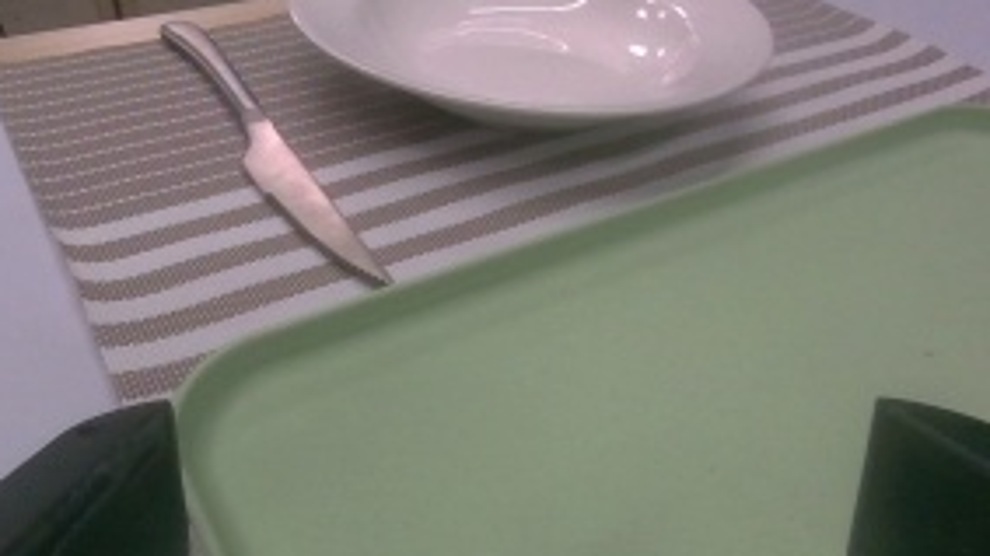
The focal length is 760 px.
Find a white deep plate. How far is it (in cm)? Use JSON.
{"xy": [526, 33], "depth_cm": 37.7}
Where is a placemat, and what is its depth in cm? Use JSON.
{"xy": [543, 176], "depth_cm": 29.4}
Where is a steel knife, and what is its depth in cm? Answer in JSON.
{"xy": [281, 166], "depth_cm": 28.8}
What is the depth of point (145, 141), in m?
0.302
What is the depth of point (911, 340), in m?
0.237
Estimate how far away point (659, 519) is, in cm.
18.5
